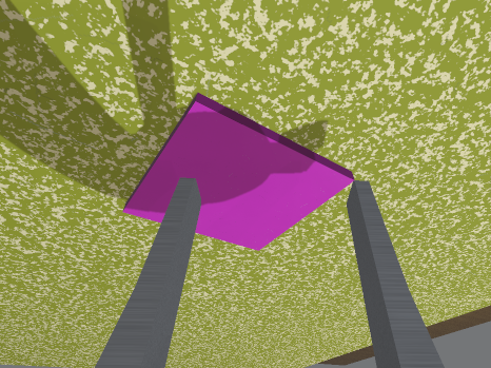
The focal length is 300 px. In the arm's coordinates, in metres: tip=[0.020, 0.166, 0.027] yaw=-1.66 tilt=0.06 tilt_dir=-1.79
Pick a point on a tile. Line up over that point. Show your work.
Tile: at (237, 176)
Going straight down, the gripper lands at: (270, 125)
Error right in the image ~ -0.018 m
Error up in the image ~ -0.031 m
Image right, in the arm's axes = (cos(yaw), sin(yaw)) = (cos(-1.66), sin(-1.66)) = (-0.089, -0.996)
Image up, in the arm's axes = (-sin(yaw), cos(yaw)) = (0.996, -0.089)
Move = error right * image right + error up * image up = -0.018 * (-0.089, -0.996) + (-0.031) * (0.996, -0.089) = (-0.029, 0.021) m
Target = tip + move = (0.020, 0.166) + (-0.029, 0.021) = (-0.009, 0.187) m
Distance to move = sqrt((-0.029)**2 + 0.021**2) = 0.036 m
Lined up before moving (within 0.02 m)? 0.036 >= 0.02, so no
